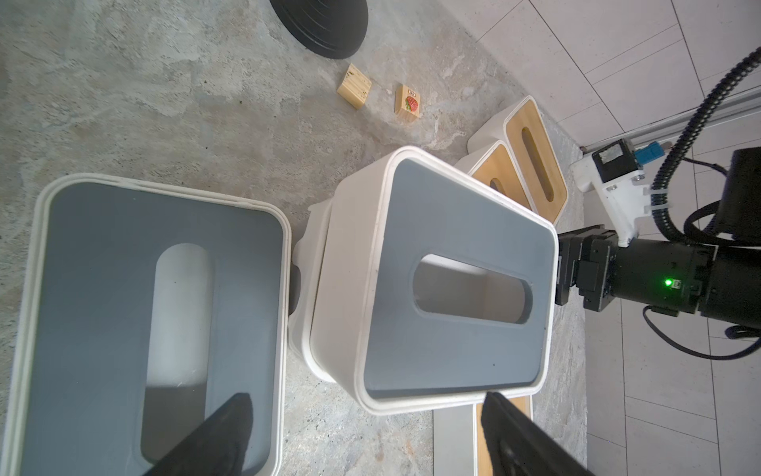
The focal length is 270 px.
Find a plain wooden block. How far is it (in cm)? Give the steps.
Pixel: (355, 86)
Edges: (348, 101), (362, 73)
Span in pixels = √((362 - 348)² + (101 - 73)²) = 31 px
Actual span ≈ 3.3 cm
Depth = focal length · actual span / span in pixels = 270 · 3.3 / 31 = 28.7 cm
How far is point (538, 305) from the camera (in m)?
0.20
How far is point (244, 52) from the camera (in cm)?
23.9
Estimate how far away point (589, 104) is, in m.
0.57
